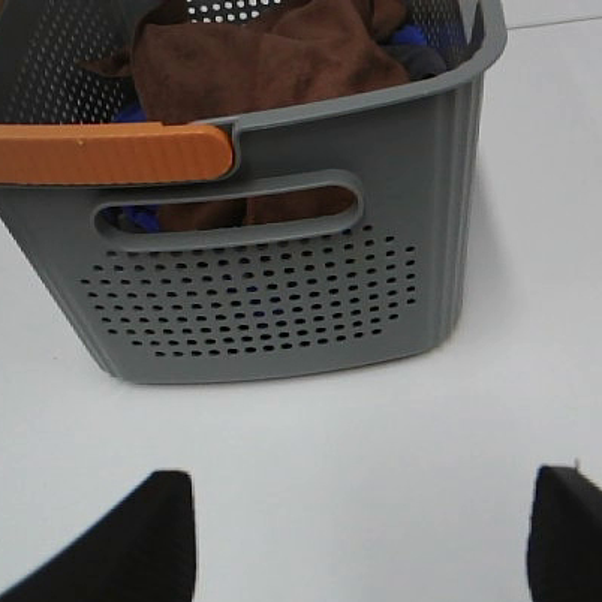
Teleop check: in the wrist view, should I jog up or down to line up with the orange handle at pixel (63, 151), and how far? Roughly is fine. -> Up 32 mm
What two moves in the plane at right angles to the fingers would put the TCP in line with the dark reddish-brown towel at pixel (264, 68)? Roughly is fine. -> Left 48 mm, up 61 mm
Quick check: fingertips to the orange handle at pixel (63, 151), along the approach axis, how far? Roughly is fine. -> 201 mm
From the fingertips, how far forward (along the gripper axis) is the grey perforated basket at pixel (274, 285)? Roughly is fine. -> 259 mm
Operator check: the grey perforated basket at pixel (274, 285) left or right of TCP? -> Left
